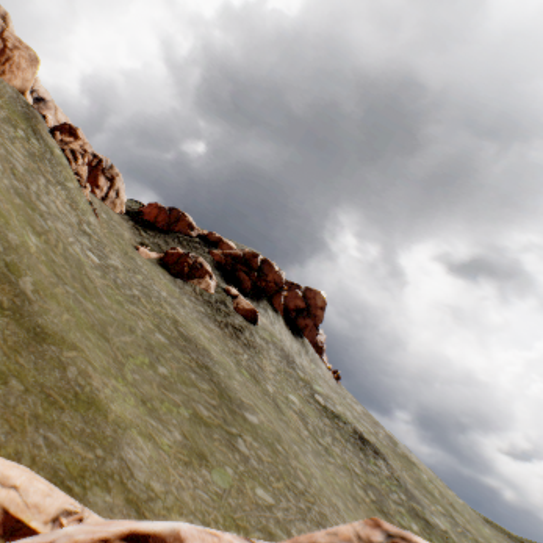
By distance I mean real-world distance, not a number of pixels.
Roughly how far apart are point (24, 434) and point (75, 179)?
3504 cm

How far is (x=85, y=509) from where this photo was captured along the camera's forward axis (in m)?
12.8

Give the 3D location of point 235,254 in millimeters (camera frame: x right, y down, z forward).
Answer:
(-4630, -2447, 61099)

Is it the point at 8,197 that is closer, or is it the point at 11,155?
the point at 8,197

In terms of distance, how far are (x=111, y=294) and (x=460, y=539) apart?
35220 millimetres

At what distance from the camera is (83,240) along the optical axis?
35363 mm

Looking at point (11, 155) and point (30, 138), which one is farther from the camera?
point (30, 138)

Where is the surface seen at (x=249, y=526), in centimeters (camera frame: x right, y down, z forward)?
(-94, 906, 1965)

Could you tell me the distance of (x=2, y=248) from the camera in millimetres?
20244

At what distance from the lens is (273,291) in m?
62.8

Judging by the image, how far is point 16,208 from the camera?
25.1m

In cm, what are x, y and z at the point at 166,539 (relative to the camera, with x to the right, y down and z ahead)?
(-140, 340, 693)

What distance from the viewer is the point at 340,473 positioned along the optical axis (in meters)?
38.1

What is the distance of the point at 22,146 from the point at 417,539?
3623cm

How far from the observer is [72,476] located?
14.0 meters

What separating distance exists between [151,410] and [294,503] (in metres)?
8.05

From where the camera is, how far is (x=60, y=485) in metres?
13.3

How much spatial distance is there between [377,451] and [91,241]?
30729 millimetres

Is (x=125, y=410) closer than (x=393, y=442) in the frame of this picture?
Yes

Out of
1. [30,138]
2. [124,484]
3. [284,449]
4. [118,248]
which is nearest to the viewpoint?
[124,484]

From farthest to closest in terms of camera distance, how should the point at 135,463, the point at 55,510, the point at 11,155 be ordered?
the point at 11,155 → the point at 135,463 → the point at 55,510

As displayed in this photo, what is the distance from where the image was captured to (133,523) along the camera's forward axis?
7.12 m

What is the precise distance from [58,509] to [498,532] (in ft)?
219
